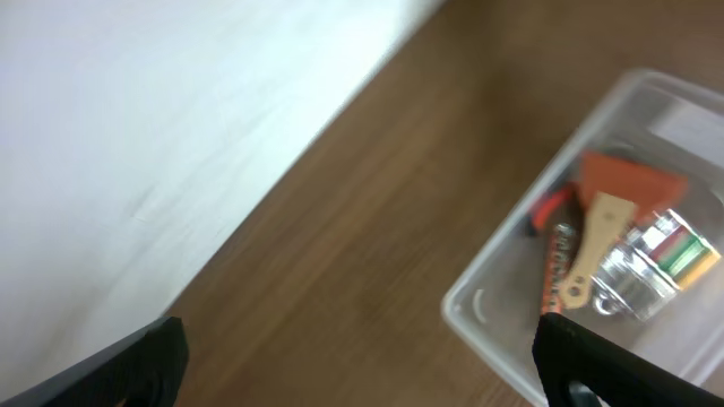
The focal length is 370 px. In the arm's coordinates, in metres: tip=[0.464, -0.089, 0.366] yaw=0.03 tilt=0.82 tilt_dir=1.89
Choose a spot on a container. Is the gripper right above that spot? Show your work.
Container: at (654, 124)
Spot straight below the gripper: (451, 328)
Error right in the picture: about 0.227 m
Error up in the picture: about 0.206 m
Picture right, in the arm's axes = (cos(yaw), sin(yaw)) = (cos(0.03), sin(0.03)) = (1.000, 0.030)
Picture up, in the arm's axes = (-sin(yaw), cos(yaw)) = (-0.030, 1.000)
Move = error right * picture right + error up * picture up = 0.227 * (1.000, 0.030) + 0.206 * (-0.030, 1.000) = (0.221, 0.213) m
Target = tip + move = (0.464, -0.089) + (0.221, 0.213) = (0.685, 0.124) m
Distance to move = sqrt(0.221^2 + 0.213^2) = 0.307 m
Lined up (within 0.02 m)? 0.307 >= 0.02, so no
